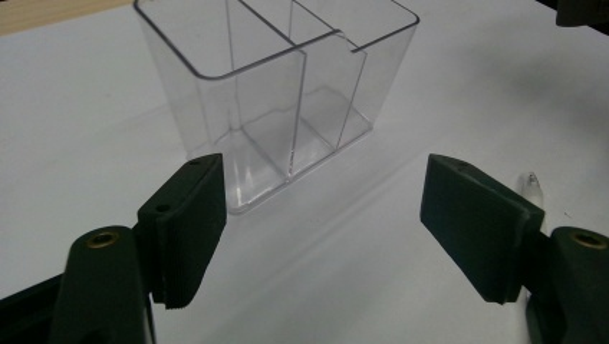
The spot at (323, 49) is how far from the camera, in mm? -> 131 mm.
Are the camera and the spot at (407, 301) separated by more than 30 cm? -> No.
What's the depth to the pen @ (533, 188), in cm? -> 21.6 cm.
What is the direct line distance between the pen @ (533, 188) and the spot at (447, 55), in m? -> 0.155 m.
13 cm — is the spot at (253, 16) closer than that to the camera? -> No.
